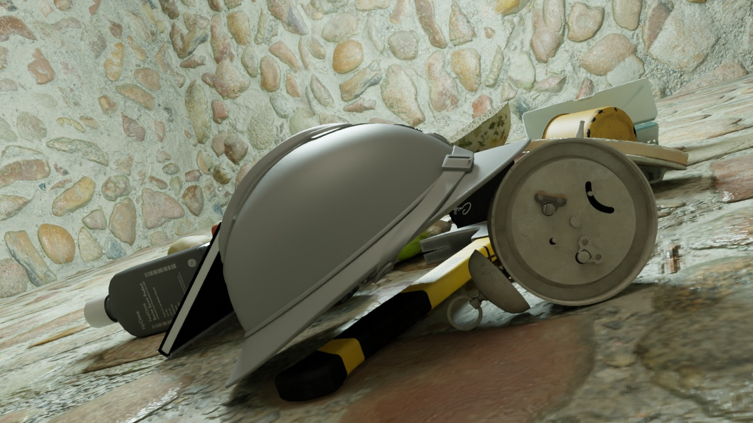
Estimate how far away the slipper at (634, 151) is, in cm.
75.3
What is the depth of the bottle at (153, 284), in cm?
71.2
